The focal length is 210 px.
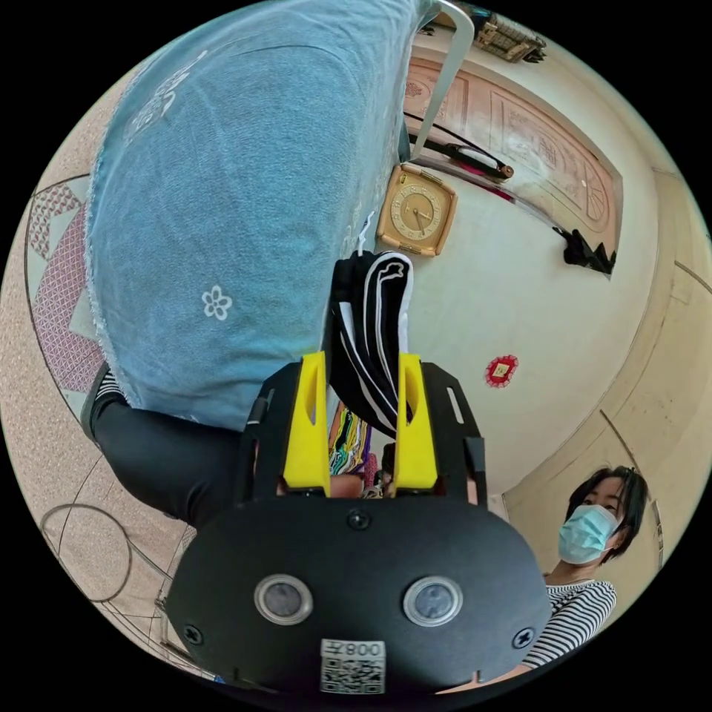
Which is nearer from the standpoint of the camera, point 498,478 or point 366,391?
point 366,391

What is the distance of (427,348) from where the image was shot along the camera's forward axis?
1.50m

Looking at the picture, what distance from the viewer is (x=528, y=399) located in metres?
1.68

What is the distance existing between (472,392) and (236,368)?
188.7cm

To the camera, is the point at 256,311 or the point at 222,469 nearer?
the point at 256,311

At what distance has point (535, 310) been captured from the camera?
1.26m

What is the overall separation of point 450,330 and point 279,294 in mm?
1464

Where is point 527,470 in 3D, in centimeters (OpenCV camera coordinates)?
(272.3, 172.3, 241.9)

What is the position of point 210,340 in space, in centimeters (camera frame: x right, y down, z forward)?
(-13.0, -2.0, 15.6)

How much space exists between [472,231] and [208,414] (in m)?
1.54

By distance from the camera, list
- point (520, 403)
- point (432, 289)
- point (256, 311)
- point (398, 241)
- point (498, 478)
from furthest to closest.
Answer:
point (498, 478)
point (520, 403)
point (432, 289)
point (398, 241)
point (256, 311)

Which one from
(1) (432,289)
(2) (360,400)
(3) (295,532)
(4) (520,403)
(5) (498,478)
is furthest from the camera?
(5) (498,478)

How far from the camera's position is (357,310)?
245mm

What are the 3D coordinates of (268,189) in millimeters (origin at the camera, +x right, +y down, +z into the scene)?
(-58, -112, 100)

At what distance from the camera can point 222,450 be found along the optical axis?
8.78 inches

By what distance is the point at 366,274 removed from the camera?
227 mm

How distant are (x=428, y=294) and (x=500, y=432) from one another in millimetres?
1779

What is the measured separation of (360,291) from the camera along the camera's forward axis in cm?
24.0

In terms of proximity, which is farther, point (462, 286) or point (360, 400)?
point (462, 286)

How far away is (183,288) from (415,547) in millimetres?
213

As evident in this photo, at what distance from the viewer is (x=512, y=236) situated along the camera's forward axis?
40.62 inches

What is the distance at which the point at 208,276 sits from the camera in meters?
0.13

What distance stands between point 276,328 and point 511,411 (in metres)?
2.35
